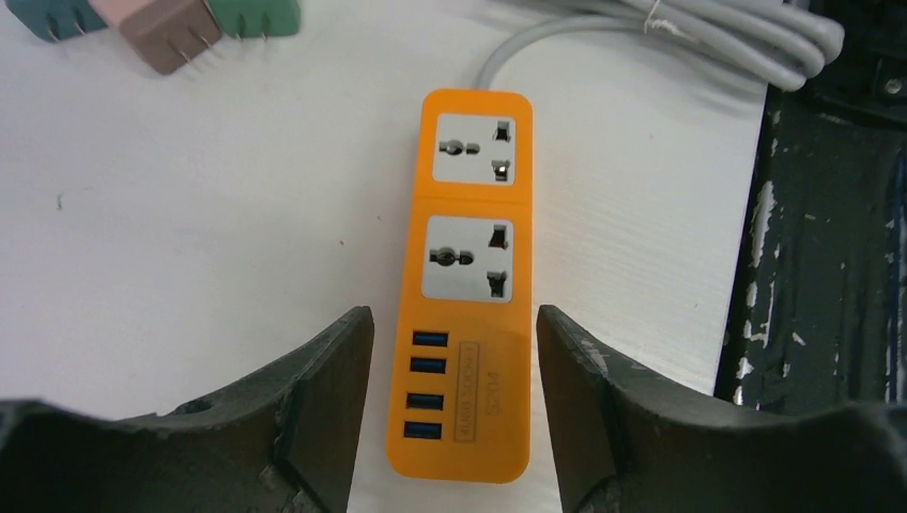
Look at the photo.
Measured horizontally, which is nearer the left border of the photo: the plug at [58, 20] or the orange socket strip?
Answer: the plug
To come at the plug from its side facing away from the gripper, should you approach it from its right or left, in the camera's view?
Answer: left
Moving straight at a fixed speed, which of the orange socket strip or the plug would take the camera fewer seconds to touch?
Answer: the orange socket strip
If a flash went off at the camera, which object would its light reach first, the plug or the orange socket strip?
Answer: the orange socket strip
